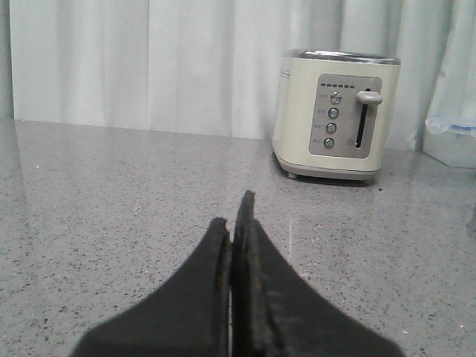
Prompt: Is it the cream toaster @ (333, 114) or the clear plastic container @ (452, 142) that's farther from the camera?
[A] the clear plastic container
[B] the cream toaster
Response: [A]

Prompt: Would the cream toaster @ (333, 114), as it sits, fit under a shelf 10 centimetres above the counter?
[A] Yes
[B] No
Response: [B]

